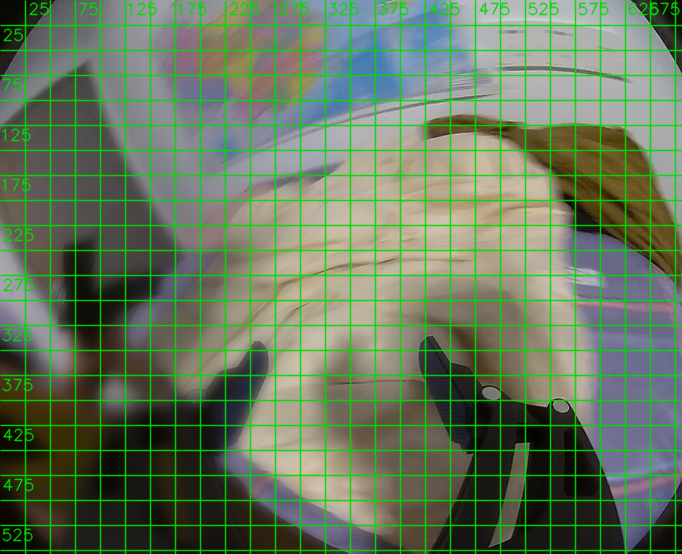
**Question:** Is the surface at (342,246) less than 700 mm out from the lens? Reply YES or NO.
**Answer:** YES

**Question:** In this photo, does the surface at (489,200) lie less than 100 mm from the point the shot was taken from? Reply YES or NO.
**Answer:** NO

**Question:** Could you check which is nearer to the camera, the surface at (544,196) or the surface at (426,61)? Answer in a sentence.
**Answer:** Of the surface at (544,196) and the surface at (426,61), the lower depth value goes to the surface at (544,196).

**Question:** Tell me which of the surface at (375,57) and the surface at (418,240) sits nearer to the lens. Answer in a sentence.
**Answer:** Out of the surface at (375,57) and the surface at (418,240), closest to the camera is the surface at (418,240).

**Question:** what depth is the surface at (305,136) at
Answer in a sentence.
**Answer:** The distance between the lens and the surface at (305,136) is 543 mm.

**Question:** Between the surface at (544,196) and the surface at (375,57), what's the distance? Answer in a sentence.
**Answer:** From the surface at (544,196) to the surface at (375,57) it is 361 mm.

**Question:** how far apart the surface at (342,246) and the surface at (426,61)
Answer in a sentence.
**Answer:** The Euclidean distance from the surface at (342,246) to the surface at (426,61) measures 346 mm.

